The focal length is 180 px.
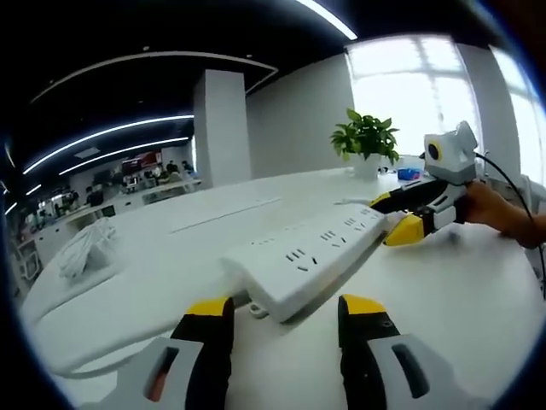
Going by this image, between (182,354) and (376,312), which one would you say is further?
(376,312)

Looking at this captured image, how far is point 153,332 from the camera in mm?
90

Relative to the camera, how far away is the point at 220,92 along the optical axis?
2273 millimetres

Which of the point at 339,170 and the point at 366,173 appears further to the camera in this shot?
the point at 339,170

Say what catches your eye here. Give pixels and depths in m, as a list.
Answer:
- power strip [309,259]: 0.136 m

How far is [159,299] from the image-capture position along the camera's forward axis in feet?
0.42

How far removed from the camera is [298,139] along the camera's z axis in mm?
2857

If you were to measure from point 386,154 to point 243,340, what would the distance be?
966 millimetres

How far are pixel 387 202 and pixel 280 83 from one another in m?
3.50

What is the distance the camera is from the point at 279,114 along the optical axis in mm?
2984

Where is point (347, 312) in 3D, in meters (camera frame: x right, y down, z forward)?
(0.036, 0.053, 0.083)

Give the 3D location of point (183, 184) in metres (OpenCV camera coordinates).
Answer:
(-1.336, -0.401, 2.207)

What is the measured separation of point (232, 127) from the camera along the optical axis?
254.7cm

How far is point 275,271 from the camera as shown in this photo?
0.407 feet

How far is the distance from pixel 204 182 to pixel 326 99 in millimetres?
2289

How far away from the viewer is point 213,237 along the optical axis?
0.889 ft

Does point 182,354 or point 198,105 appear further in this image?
point 198,105

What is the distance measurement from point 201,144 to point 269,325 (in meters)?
2.91
